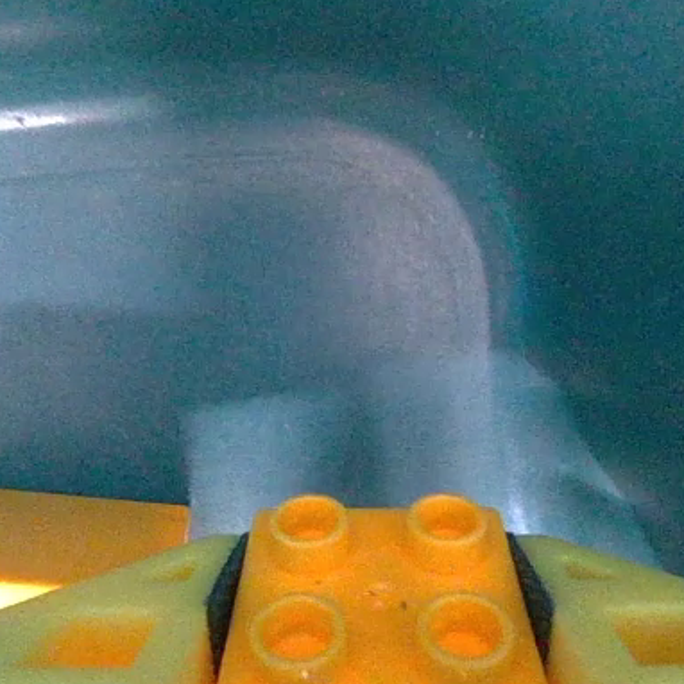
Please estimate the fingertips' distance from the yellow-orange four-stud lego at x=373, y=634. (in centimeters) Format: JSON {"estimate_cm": 2.3}
